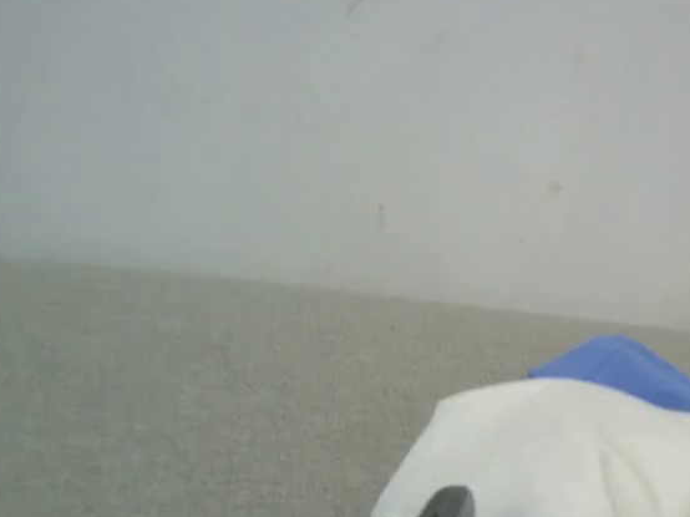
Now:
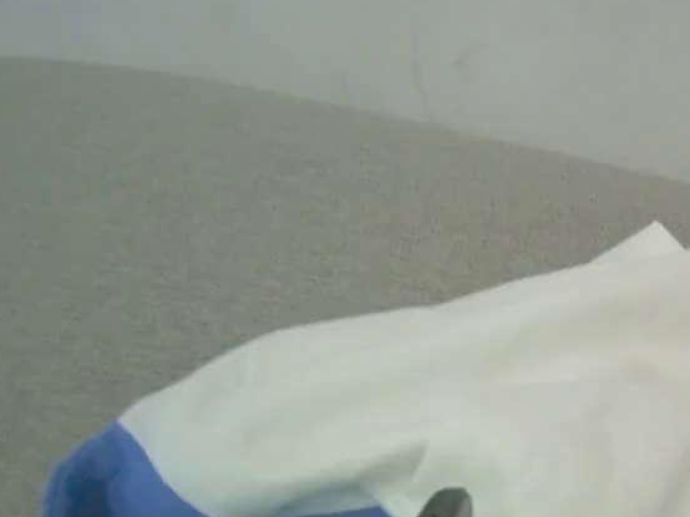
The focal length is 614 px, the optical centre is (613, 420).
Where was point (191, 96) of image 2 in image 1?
out of view
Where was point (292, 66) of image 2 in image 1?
out of view
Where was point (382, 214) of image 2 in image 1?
out of view
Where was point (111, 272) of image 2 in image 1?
out of view
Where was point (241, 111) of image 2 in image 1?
out of view
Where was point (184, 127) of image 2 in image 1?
out of view
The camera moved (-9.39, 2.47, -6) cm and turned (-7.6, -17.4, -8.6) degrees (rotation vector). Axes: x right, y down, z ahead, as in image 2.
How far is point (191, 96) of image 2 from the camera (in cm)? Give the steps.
Match in image 1: out of view, so can't triangulate
Depth by eye ≈ 33.3 cm
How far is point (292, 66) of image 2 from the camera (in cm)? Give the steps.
Match in image 1: out of view, so can't triangulate
Depth by eye ≈ 47.8 cm
